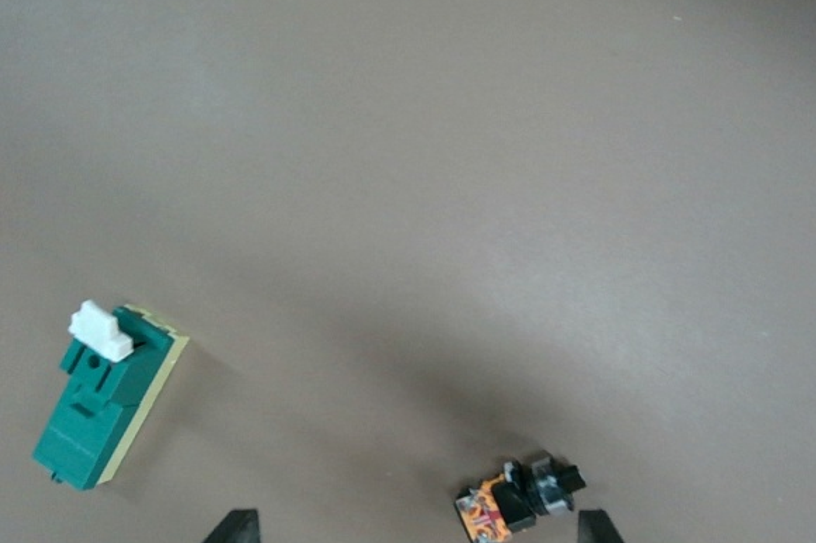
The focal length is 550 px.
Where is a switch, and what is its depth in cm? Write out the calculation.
Position in the image: (106, 393)
Edges: (50, 475), (140, 311)
Size in the image = √((140 − 50)² + (475 − 311)²) = 187 px
Physical size ≈ 12.4 cm
Distance = focal length × physical size ÷ size in the image = 550 × 12.4 ÷ 187 = 36.5 cm
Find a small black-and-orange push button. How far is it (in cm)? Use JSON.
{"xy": [512, 502], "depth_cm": 32.4}
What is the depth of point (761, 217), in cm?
33.0
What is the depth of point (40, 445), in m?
0.36
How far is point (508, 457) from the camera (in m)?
0.35
